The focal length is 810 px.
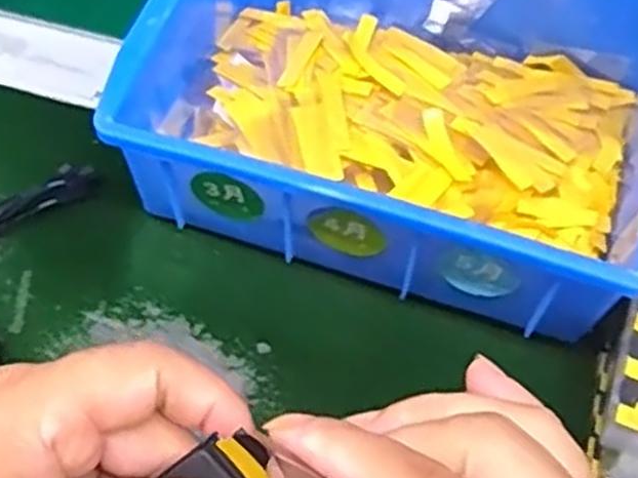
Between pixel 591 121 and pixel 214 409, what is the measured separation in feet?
0.690

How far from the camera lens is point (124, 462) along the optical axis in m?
0.202

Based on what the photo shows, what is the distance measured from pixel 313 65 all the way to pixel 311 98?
22 millimetres

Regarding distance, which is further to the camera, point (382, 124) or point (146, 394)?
point (382, 124)

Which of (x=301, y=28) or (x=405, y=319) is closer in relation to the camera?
(x=405, y=319)

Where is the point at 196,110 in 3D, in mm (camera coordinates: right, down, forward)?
(-53, -55, 351)

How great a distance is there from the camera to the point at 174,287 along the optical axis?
328mm

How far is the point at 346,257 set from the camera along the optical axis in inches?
12.24

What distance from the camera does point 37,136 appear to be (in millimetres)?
353

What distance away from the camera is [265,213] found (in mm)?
305

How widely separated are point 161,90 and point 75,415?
0.169m

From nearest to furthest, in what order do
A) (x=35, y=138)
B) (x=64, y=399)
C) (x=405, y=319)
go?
1. (x=64, y=399)
2. (x=405, y=319)
3. (x=35, y=138)

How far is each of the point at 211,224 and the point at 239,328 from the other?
4.3 centimetres

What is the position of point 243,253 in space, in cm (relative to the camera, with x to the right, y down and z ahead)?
(-3.1, 0.6, 33.2)

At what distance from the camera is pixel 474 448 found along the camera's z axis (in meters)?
0.180

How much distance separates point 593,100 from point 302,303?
0.145 m

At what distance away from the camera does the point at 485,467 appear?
17.8 centimetres

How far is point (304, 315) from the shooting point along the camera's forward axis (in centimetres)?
32.1

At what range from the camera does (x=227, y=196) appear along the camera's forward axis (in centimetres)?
30.4

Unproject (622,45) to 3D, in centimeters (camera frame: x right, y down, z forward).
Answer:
(12.0, -7.7, 34.6)

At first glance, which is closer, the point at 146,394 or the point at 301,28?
the point at 146,394

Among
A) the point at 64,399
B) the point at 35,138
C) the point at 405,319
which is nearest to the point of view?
the point at 64,399

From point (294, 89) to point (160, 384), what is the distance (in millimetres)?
170
